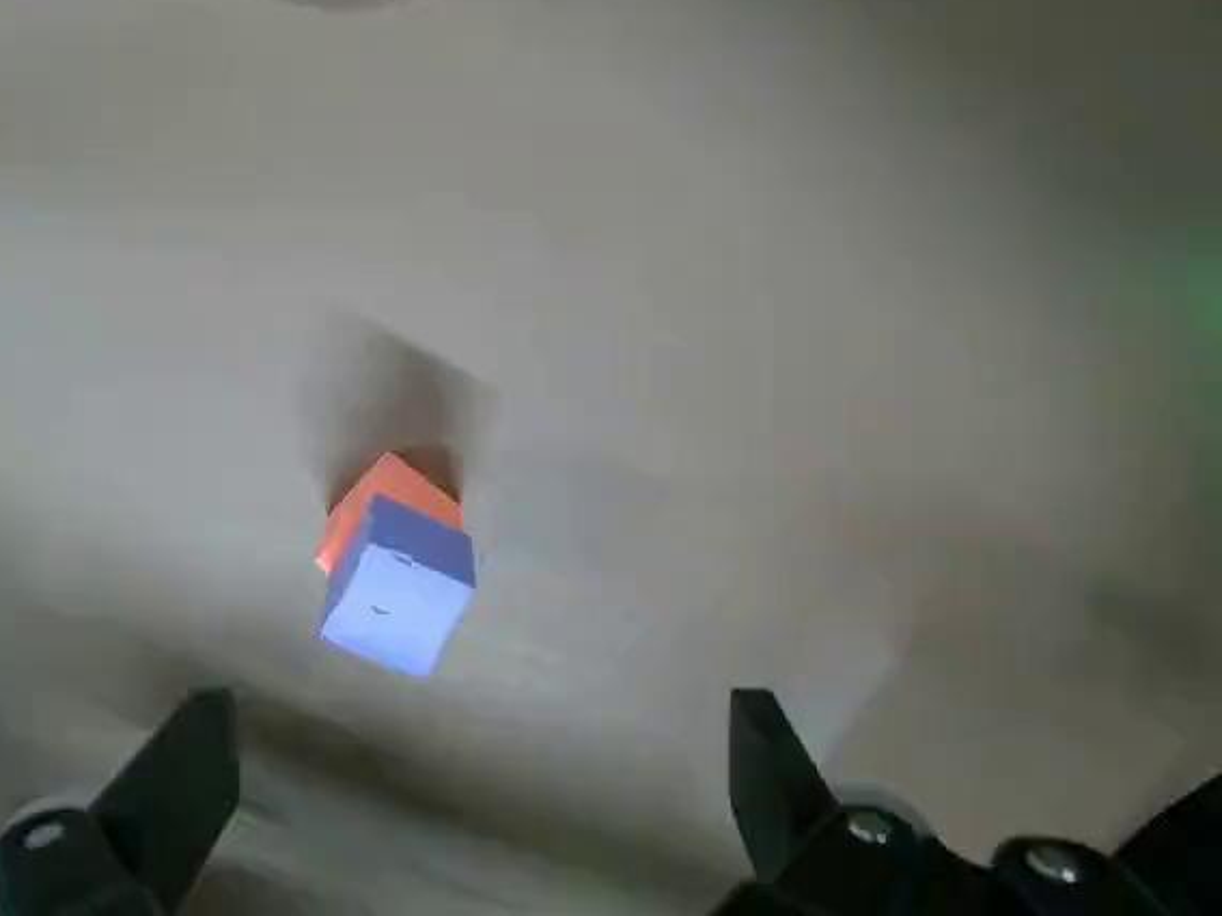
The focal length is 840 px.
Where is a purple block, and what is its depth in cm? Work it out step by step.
Position in the image: (397, 583)
Endpoints: (366, 655), (434, 520)
Apparent span = √((434 - 366)² + (655 - 520)²) = 151 px
True span ≈ 7.7 cm
Distance from the camera = focal length · true span / apparent span = 840 · 7.7 / 151 = 42.8 cm
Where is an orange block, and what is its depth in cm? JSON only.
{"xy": [384, 496], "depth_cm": 45.8}
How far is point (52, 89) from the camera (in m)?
0.435
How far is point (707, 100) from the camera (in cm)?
47.6
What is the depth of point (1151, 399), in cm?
56.9
